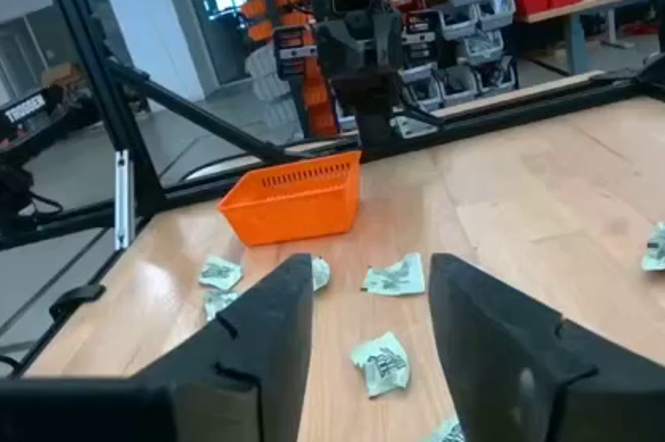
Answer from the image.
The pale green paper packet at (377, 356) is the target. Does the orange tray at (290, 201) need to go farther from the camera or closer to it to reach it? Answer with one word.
Closer
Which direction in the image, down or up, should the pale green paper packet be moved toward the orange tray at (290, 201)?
Up
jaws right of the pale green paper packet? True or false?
False
